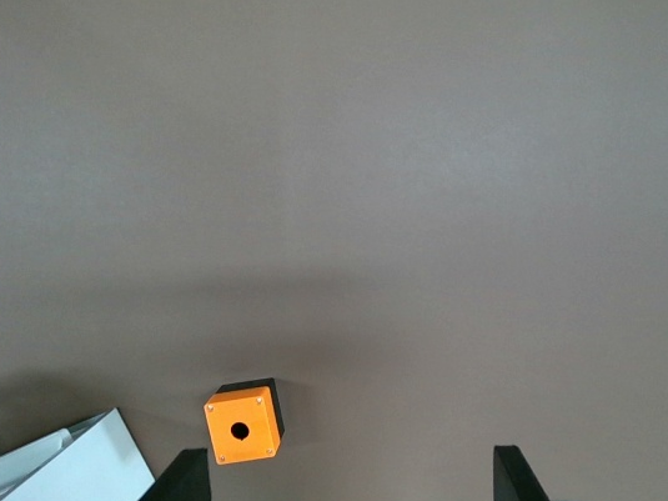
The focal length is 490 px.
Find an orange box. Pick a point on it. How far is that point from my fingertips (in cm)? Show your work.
Where the fingertips would meet: pixel (352, 455), depth ≈ 16.4 cm
Orange box: pixel (244, 411), depth ≈ 57.0 cm
Ahead = object depth - fingertip depth = 57.0 - 16.4 = 40.6 cm
Right of the fingertips ≈ -15.4 cm
Down from the fingertips ≈ 9.7 cm
Straight-line distance = sqrt(ahead^2 + right^2 + down^2) = sqrt(40.6^2 + (-15.4)^2 + 9.7^2) = 44.5 cm
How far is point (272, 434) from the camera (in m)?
0.582
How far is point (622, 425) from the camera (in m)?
0.639
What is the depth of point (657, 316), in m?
0.615
